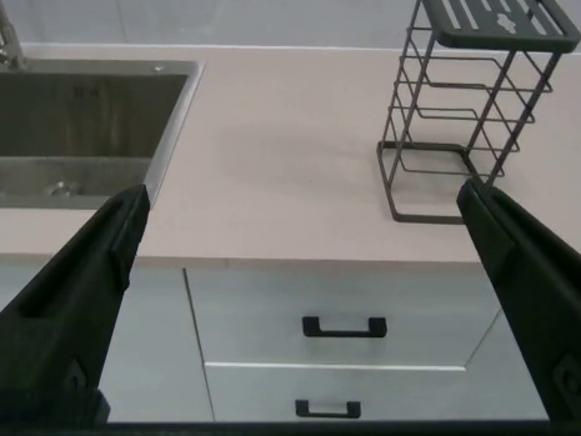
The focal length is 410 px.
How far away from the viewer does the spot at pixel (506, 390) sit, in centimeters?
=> approximately 61.6 centimeters
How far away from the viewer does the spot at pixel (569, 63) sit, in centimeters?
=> approximately 85.0 centimeters
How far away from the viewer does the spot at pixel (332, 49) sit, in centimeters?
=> approximately 84.8 centimeters
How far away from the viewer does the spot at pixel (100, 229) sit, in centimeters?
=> approximately 10.4 centimeters
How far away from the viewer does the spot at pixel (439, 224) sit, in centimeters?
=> approximately 45.3 centimeters
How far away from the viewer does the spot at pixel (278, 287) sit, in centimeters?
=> approximately 44.9 centimeters
